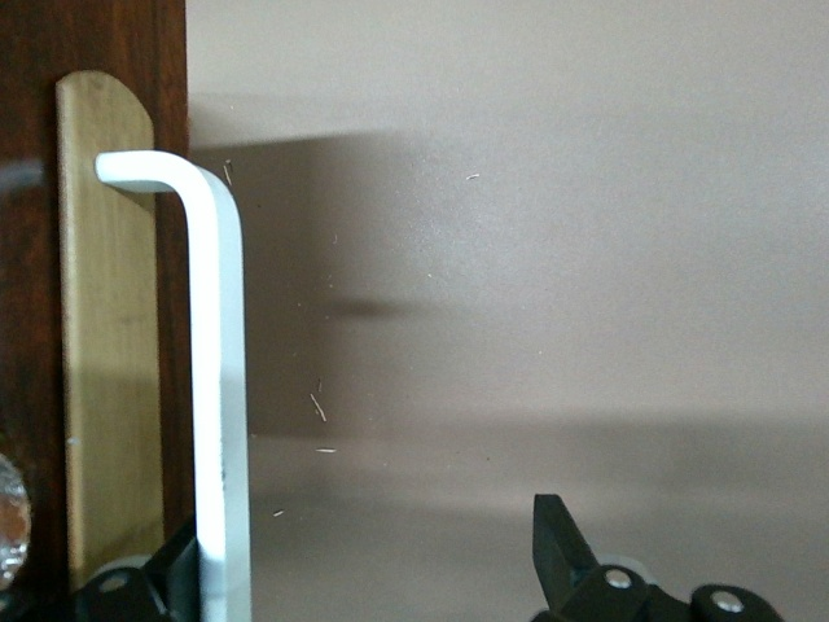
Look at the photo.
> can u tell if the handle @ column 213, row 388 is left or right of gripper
That's left.
